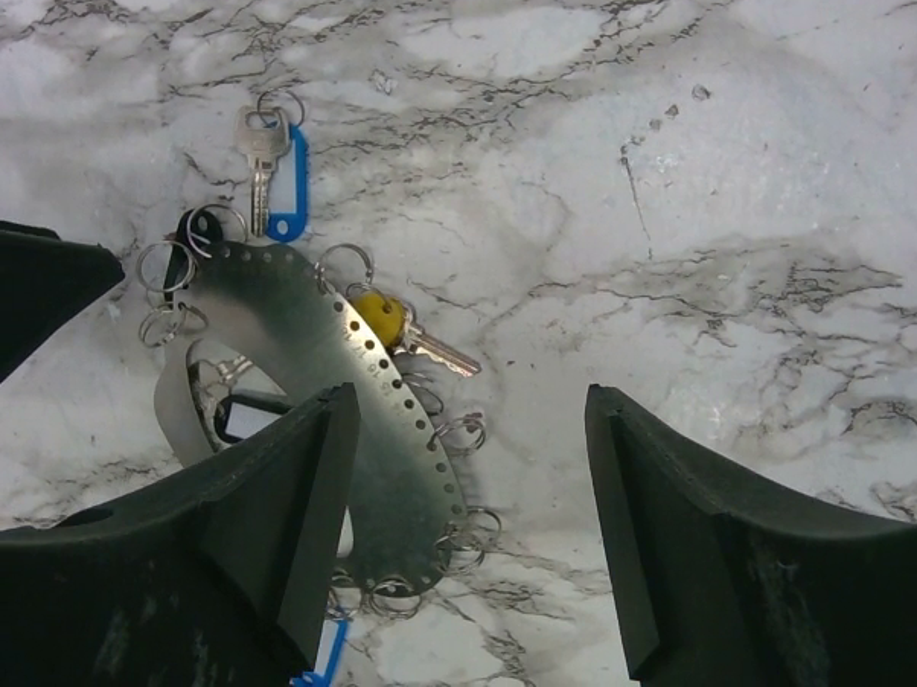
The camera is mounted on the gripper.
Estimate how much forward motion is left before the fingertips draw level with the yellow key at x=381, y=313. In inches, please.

It's 3.2 inches.

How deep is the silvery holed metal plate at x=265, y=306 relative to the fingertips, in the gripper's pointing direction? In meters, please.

About 0.087 meters along the axis.

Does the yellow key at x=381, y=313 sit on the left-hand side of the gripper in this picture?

Yep.

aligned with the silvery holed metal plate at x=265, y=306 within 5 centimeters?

Nope.

